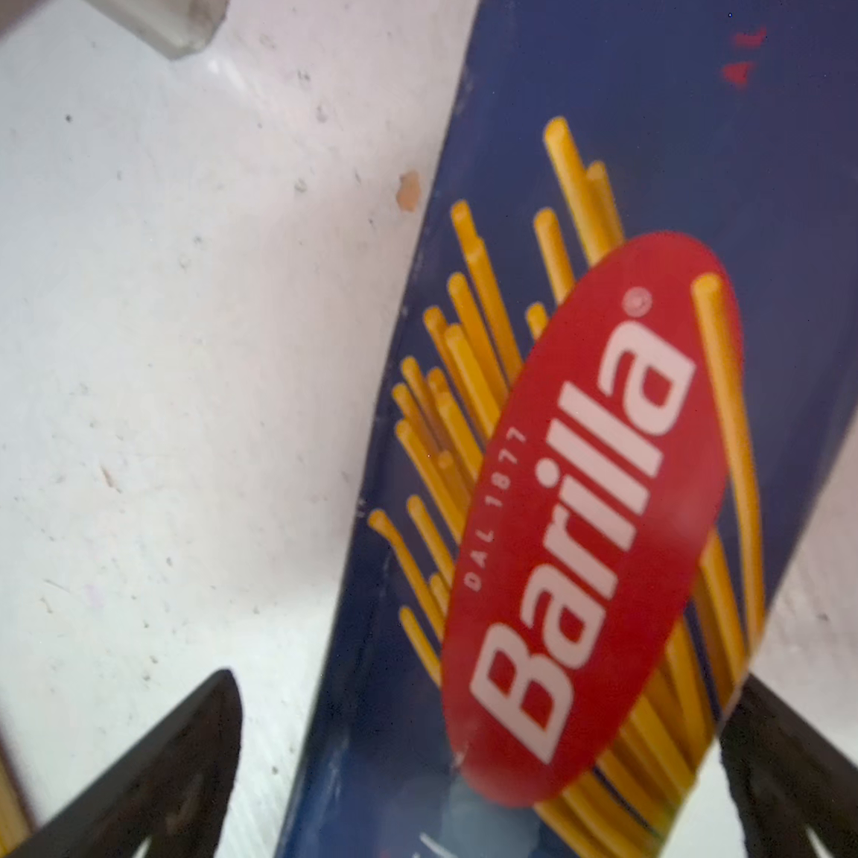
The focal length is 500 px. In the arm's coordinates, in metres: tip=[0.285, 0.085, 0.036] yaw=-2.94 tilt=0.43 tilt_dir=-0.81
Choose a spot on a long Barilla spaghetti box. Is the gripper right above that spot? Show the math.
Long Barilla spaghetti box: at (709, 139)
Where the gripper would land: (464, 695)
Offset right in the picture ≈ 0.036 m
Offset up in the picture ≈ 0.088 m
Picture right, in the arm's axes = (cos(yaw), sin(yaw)) = (cos(-2.94), sin(-2.94)) = (-0.980, -0.200)
Picture up, in the arm's axes = (-sin(yaw), cos(yaw)) = (0.200, -0.980)
Move = offset right * picture right + offset up * picture up = 0.036 * (-0.980, -0.200) + 0.088 * (0.200, -0.980) = (-0.018, -0.093) m
Target = tip + move = (0.285, 0.085) + (-0.018, -0.093) = (0.267, -0.008) m
Distance to move = sqrt((-0.018)^2 + (-0.093)^2) = 0.095 m
Lined up (within 0.02 m)? 0.095 >= 0.02, so no
